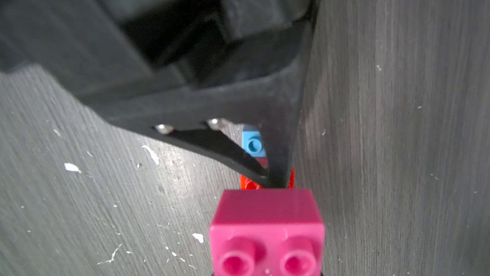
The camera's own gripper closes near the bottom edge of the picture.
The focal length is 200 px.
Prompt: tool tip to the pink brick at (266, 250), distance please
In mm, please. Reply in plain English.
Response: Measured from the fingertips, the pink brick at (266, 250) is 44 millimeters away.

